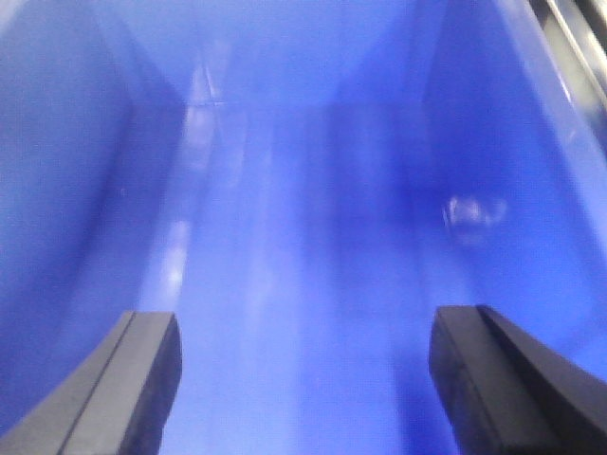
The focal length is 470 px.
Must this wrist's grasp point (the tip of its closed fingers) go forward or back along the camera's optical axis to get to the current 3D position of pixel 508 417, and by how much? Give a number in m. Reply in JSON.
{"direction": "back", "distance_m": 0.027}

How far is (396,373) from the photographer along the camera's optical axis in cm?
32.5

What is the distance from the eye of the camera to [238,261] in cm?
38.3

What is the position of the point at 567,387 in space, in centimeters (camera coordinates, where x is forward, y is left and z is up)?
(8.7, -4.9, -3.2)

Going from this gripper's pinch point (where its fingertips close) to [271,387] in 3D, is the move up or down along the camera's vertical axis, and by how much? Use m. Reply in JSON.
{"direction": "down", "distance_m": 0.089}

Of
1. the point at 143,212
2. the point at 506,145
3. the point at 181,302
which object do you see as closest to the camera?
the point at 506,145

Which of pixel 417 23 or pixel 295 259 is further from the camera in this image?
pixel 417 23

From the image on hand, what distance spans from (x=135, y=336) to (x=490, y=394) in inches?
3.01

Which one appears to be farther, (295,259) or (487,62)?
(295,259)

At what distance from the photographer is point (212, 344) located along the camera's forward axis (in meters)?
0.34

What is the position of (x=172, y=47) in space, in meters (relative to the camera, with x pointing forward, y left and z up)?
(0.451, 0.124, 0.157)

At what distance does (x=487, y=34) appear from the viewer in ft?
1.08

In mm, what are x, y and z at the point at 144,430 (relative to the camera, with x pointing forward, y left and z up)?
(96, 32, -44)

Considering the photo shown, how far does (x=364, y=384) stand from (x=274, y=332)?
0.07 meters

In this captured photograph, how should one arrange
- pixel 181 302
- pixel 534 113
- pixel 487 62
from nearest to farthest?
1. pixel 534 113
2. pixel 487 62
3. pixel 181 302

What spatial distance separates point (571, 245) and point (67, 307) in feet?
1.11

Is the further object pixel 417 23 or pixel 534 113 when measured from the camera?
pixel 417 23

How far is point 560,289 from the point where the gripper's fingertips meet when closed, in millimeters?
168

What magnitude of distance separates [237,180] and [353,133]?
0.13m

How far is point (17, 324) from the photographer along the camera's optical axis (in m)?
0.31

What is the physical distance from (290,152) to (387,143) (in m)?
0.10

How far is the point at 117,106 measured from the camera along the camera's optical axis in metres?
0.46

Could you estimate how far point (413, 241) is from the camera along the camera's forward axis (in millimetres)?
391

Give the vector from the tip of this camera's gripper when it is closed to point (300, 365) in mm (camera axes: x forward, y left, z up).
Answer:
(210, 2, -77)

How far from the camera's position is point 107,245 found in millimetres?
395

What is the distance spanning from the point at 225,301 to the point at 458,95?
251 millimetres

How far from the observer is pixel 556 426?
0.08 meters
